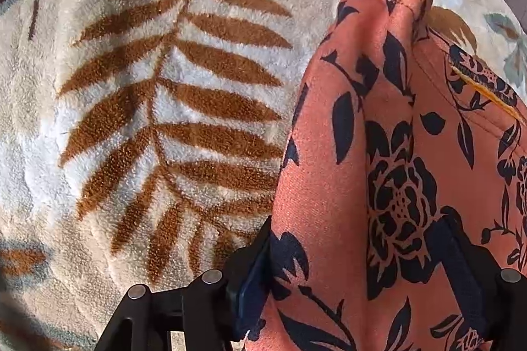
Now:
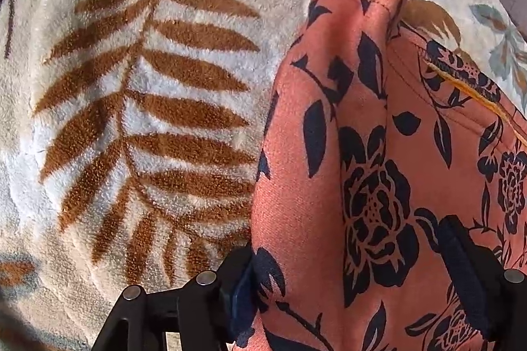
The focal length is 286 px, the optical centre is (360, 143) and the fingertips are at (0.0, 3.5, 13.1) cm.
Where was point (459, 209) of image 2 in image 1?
[481, 210]
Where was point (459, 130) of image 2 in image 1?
[480, 133]
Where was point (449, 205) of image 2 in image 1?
[472, 205]
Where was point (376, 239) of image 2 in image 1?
[404, 234]
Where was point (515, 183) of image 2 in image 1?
out of view
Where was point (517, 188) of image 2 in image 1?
out of view
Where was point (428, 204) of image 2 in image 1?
[453, 203]
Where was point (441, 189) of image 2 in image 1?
[464, 188]
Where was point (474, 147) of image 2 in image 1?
[494, 149]
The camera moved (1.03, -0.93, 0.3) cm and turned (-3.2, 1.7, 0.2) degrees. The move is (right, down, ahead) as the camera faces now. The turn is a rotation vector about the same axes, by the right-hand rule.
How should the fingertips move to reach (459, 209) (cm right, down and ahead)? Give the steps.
Same point in image 1: (481, 210)
Lens distortion: too large to triangulate
Estimated depth ≈ 16.0 cm
Right of the camera ≈ 5.9 cm
Down from the camera ≈ 3.9 cm
From the fingertips = (right, down, depth) − fingertips = (5.9, 3.9, 16.0) − (0.0, 3.5, 13.1) = (5.9, 0.4, 2.9) cm
Would closing now pinch that exact spot? no
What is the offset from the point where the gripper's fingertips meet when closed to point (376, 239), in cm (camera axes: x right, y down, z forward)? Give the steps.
Same point in image 1: (404, 234)
Lens distortion: small
Without the rotation = (404, 234) rotated by (3.2, -1.7, -0.2) degrees = (395, 216)
Shift in y = 216 − 239 = -23 px
Pixels from centre = 216 − 143 = 73 px
Depth = (focal length × move down − pixels from centre × move ahead) ÷ shift = (286 × (-0.93) − 73 × 0.3) ÷ (-23) = (-265.98 − 21.9) ÷ (-23) = -287.88 ÷ (-23) = 12.5 cm
Right of the camera ≈ 0.8 cm
Down from the camera ≈ 4.4 cm
From the fingertips = (right, down, depth) − fingertips = (0.8, 4.4, 12.5) − (0.0, 3.5, 13.1) = (0.8, 0.9, -0.6) cm
Would closing now pinch that exact spot? yes
